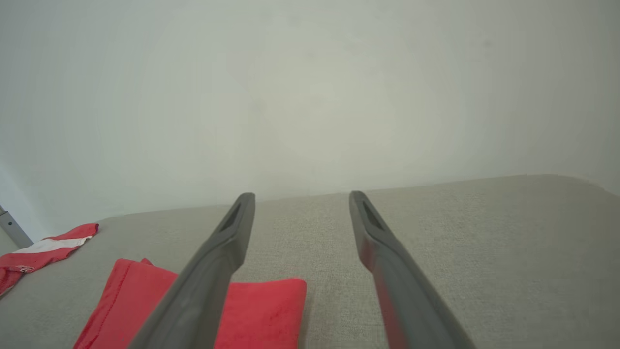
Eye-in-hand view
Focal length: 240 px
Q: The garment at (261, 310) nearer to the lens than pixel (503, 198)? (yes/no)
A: yes
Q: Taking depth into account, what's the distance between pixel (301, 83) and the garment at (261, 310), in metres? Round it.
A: 0.45 m or so.
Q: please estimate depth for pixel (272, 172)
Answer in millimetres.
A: Pixel (272, 172) sits about 602 mm away.
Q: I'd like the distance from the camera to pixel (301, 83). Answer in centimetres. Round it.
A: 50 cm or so.
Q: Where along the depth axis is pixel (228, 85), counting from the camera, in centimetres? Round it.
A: Pixel (228, 85) sits about 53 cm away.
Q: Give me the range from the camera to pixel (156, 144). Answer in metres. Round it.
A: Approximately 0.63 m.
